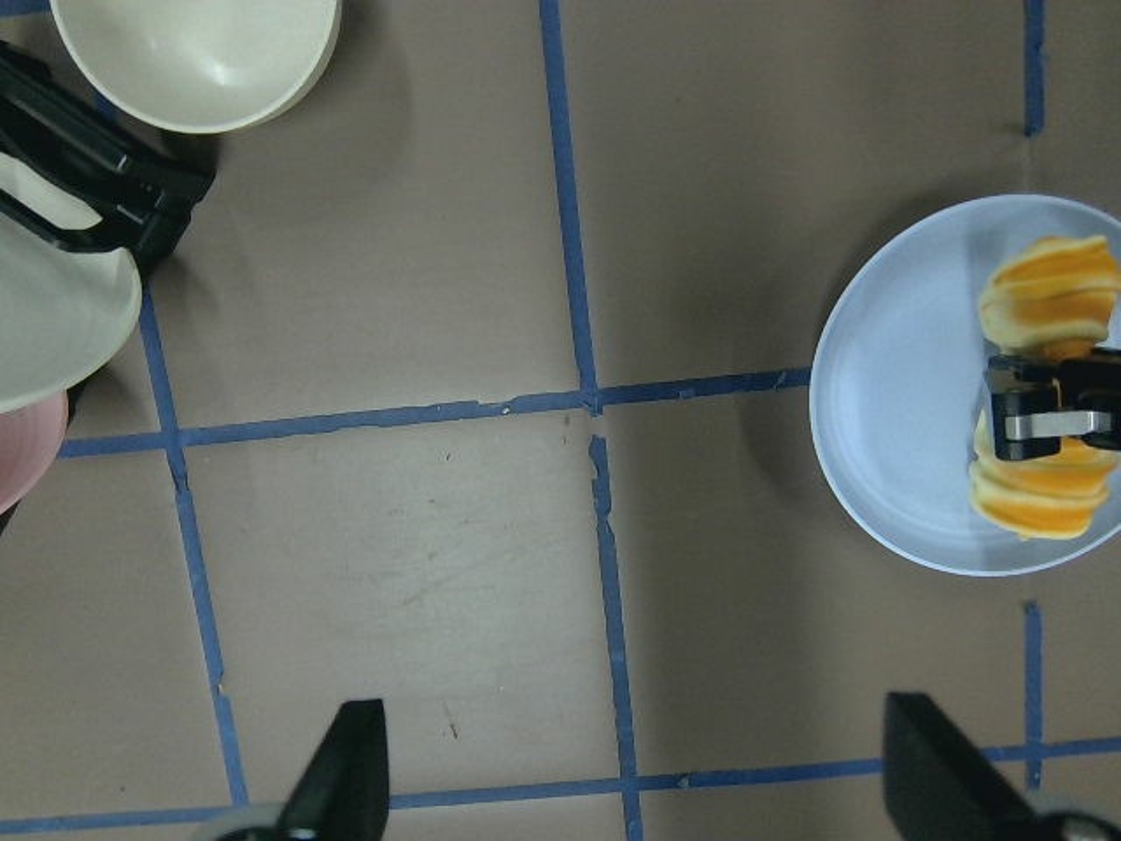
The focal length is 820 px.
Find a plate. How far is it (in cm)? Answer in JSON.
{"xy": [897, 384], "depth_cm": 45.6}
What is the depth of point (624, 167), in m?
0.44
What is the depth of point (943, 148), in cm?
43.3
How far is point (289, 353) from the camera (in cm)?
46.3
